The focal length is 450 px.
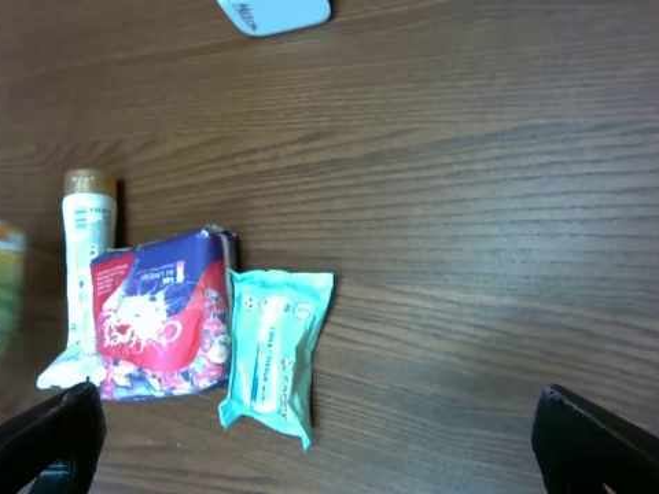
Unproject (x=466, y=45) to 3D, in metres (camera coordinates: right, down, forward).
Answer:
(0.101, -0.149, 0.331)

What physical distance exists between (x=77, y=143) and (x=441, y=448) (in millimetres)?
470

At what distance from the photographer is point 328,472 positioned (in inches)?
13.28

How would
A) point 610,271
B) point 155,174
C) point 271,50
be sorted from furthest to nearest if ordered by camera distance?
1. point 155,174
2. point 271,50
3. point 610,271

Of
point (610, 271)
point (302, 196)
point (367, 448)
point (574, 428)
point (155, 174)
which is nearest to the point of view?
point (574, 428)

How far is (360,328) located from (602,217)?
17.8 centimetres

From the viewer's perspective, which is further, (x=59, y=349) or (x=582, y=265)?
(x=59, y=349)

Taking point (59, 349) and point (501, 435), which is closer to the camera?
point (501, 435)

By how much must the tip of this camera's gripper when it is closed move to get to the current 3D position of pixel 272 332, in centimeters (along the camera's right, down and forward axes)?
(-4.0, 2.9, 23.7)

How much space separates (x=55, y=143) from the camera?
49.6 centimetres

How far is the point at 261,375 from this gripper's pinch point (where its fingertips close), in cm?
24.3

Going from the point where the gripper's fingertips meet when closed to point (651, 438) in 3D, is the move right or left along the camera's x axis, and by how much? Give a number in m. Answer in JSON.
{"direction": "right", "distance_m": 0.053}

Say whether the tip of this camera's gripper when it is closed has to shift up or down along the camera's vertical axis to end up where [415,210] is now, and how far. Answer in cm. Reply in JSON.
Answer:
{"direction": "up", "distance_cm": 6.1}

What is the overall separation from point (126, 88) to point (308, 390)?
0.361m

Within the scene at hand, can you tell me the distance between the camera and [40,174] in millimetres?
500

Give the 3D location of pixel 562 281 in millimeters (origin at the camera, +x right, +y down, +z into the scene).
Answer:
(150, 23, 292)

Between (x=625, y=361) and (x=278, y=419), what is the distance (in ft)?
0.756

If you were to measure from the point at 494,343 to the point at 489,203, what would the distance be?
0.096 m

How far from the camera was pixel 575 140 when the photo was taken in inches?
11.68

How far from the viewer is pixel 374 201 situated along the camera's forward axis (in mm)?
345

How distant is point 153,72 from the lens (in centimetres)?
44.9

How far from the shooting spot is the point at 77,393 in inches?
3.35

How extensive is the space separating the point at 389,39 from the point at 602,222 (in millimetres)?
207

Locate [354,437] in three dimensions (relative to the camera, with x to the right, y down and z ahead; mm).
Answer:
(19, 142, 333)

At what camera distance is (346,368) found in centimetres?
34.0

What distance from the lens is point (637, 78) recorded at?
287 millimetres

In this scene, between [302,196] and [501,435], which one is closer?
[501,435]
